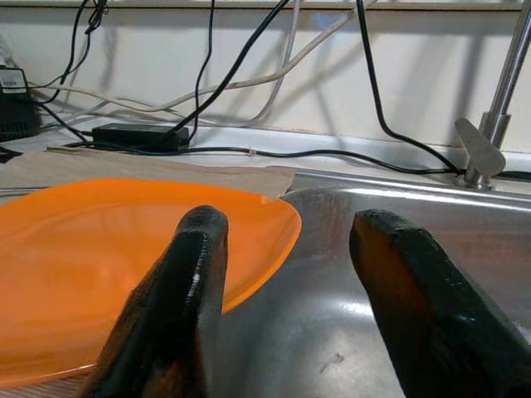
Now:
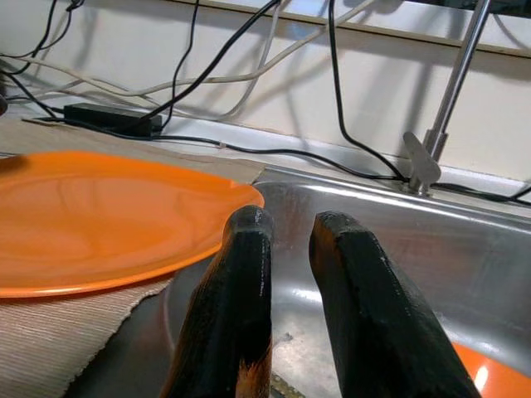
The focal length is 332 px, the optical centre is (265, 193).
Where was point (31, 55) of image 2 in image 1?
[59, 82]
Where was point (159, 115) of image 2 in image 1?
[185, 127]
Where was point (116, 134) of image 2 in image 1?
[144, 152]
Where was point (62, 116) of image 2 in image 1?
[92, 139]
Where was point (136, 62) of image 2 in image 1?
[158, 76]
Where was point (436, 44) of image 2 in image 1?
[486, 11]
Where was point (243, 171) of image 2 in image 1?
[274, 180]
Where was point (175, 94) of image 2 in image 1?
[199, 105]
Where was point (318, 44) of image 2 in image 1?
[346, 31]
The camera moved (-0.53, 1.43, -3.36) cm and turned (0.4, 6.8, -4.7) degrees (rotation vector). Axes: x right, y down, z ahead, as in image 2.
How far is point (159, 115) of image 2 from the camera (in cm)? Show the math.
Same point in image 1: (185, 127)
Lens distortion: small
Corrected for the turn = (185, 127) rotated by (-0.4, -6.8, 4.7) degrees = (148, 119)
Shift in x = 148 - 159 = -11 px
Pixels from centre = 148 - 265 = -117 px
Depth = (focal length · move right - pixels from centre · move ahead) / shift = (332 · (-0.53) - (-117) · (-3.36)) / (-11) = (-175.96 - 393.12) / (-11) = -569.08 / (-11) = 51.7 cm
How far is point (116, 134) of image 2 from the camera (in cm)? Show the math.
Same point in image 1: (144, 152)
Lens distortion: small
Corrected for the turn = (144, 152) rotated by (-0.4, -6.8, 4.7) degrees = (101, 140)
Shift in x = 101 - 116 = -15 px
Pixels from centre = 101 - 265 = -164 px
Depth = (focal length · move right - pixels from centre · move ahead) / shift = (332 · (-0.53) - (-164) · (-3.36)) / (-15) = (-175.96 - 551.04) / (-15) = -727 / (-15) = 48.5 cm
